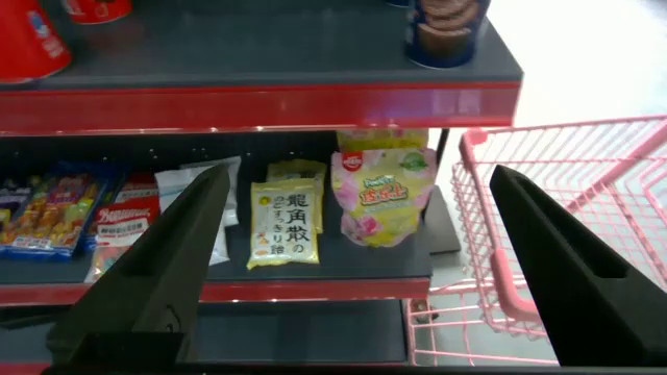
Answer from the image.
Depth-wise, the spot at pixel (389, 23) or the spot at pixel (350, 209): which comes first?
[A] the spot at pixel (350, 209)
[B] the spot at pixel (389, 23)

[B]

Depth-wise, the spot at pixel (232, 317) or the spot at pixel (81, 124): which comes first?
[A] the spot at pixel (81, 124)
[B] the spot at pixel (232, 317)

[A]

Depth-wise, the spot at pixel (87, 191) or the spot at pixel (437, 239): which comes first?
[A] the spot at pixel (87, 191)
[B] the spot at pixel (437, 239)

[A]

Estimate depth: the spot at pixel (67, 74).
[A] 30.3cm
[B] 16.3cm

[A]

